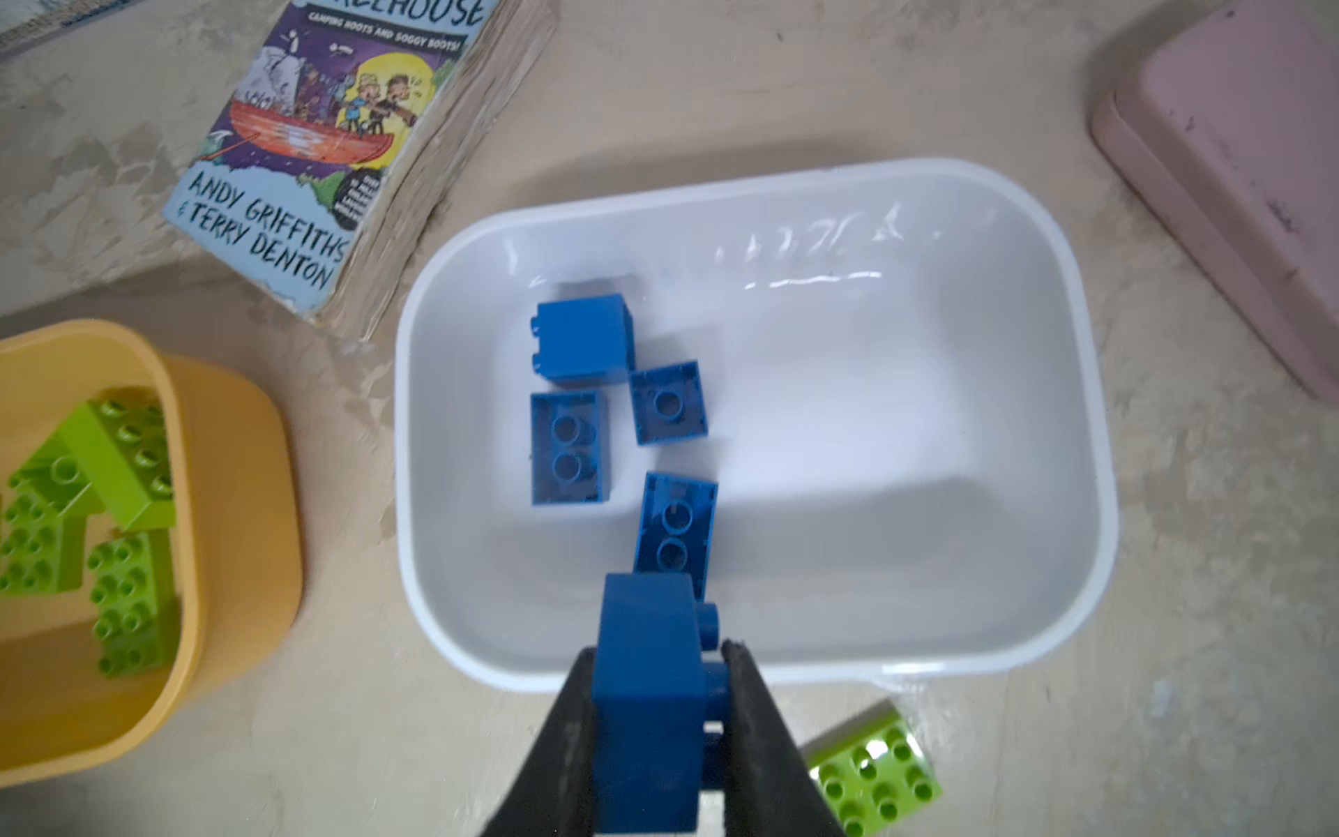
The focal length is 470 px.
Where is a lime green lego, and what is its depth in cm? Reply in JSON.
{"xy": [114, 434], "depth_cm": 22.9}
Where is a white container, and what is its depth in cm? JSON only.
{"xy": [872, 298], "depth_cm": 22.5}
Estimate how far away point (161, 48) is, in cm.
28.9
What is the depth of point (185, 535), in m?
0.183
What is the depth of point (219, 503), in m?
0.200
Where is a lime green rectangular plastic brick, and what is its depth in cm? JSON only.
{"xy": [137, 629], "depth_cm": 23.5}
